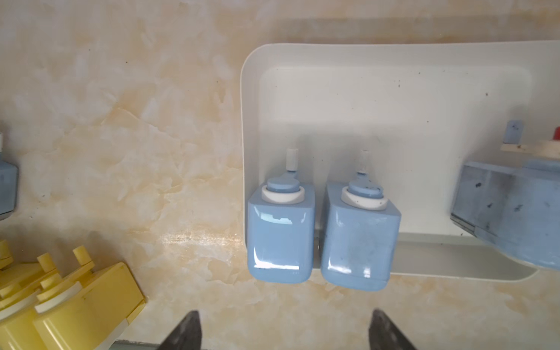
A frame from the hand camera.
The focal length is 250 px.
**Question:** Is the spot at pixel (431,337) further back in the scene than the spot at pixel (318,55)? Reply YES or NO.
**Answer:** YES.

**Question:** What's the range from the camera to the spot at pixel (302,17)?
**Answer:** 241 millimeters.

**Question:** Please determine how far apart the spot at pixel (302,17) and the spot at pixel (318,55) are.
**Answer:** 41 millimeters.

**Question:** Give me the depth of the spot at pixel (264,159).
**Answer:** 265 millimeters.

